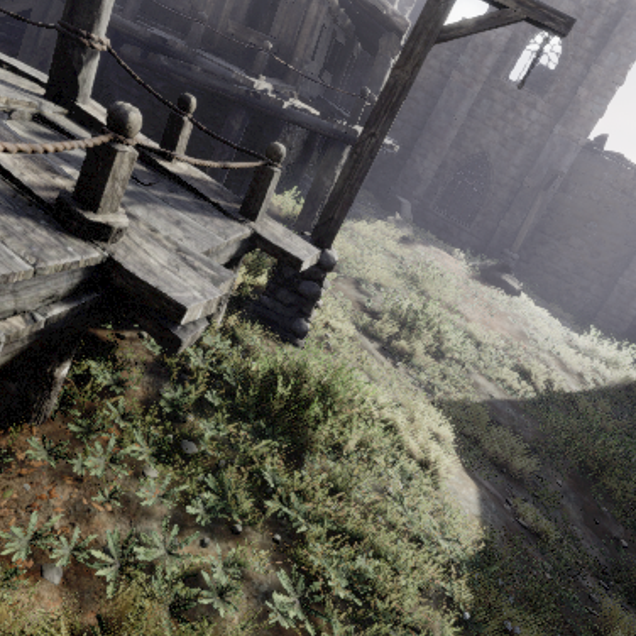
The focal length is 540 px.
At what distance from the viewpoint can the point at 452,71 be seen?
21063mm

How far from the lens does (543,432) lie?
9.72 m

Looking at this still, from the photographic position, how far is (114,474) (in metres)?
3.69

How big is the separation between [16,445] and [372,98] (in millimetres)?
9801

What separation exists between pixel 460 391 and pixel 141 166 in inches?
264

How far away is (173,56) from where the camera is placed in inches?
408

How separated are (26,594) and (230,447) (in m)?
1.77

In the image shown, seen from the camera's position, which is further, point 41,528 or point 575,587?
point 575,587

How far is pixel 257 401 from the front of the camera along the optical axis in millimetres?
5133

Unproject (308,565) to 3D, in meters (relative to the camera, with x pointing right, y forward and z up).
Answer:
(-0.07, 3.75, -1.54)

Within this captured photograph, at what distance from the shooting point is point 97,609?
2.99 m

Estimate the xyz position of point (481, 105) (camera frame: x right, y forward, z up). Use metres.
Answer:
(6.79, 21.62, 8.91)

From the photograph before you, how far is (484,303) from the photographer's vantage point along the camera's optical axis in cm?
1453

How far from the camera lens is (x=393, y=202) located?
65.5 feet

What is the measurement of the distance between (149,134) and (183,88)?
1.48 meters

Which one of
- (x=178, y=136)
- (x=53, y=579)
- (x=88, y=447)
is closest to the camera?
(x=53, y=579)

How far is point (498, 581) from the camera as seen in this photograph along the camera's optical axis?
4468 millimetres

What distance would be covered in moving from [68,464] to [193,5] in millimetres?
12268

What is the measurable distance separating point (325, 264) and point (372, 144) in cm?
151

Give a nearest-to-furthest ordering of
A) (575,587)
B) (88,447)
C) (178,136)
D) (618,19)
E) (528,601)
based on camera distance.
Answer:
(88,447) → (528,601) → (178,136) → (575,587) → (618,19)

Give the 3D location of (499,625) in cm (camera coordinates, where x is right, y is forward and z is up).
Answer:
(126, 423, -209)

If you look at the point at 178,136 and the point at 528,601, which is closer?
the point at 528,601

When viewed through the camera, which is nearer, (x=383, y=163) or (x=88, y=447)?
(x=88, y=447)
